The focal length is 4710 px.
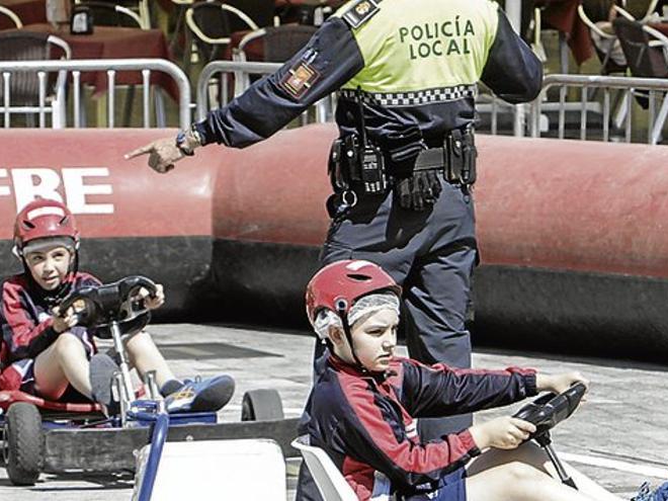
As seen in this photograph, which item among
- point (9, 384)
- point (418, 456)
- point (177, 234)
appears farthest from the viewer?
point (177, 234)

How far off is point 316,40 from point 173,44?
24.5 metres

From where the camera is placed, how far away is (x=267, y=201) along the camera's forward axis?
23.9m

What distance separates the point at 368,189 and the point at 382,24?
0.54m

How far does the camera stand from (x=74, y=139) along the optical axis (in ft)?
79.5

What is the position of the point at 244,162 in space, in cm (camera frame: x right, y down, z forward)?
(-46, -46, 2441)

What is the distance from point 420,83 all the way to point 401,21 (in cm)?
20

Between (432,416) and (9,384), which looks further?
(9,384)

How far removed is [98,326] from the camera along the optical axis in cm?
1642

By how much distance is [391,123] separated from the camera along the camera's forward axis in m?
14.2

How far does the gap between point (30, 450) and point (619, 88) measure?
379 inches

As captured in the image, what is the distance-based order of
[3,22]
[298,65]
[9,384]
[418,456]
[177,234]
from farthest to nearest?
[3,22], [177,234], [9,384], [298,65], [418,456]

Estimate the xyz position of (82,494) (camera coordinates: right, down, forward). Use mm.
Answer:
(-834, 808, 15595)

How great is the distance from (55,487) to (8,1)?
67.1 feet

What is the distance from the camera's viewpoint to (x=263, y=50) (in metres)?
32.1

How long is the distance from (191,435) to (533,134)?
399 inches

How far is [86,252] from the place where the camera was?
23.8 meters

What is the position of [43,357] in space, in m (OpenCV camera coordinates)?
(-1.03, 0.38, 16.59)

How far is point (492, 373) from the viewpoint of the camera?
12.2m

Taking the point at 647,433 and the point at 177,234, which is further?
the point at 177,234

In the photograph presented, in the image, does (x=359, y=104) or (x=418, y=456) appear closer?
(x=418, y=456)

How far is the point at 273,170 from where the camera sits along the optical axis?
24054mm

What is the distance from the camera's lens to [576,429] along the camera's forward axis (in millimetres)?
18282
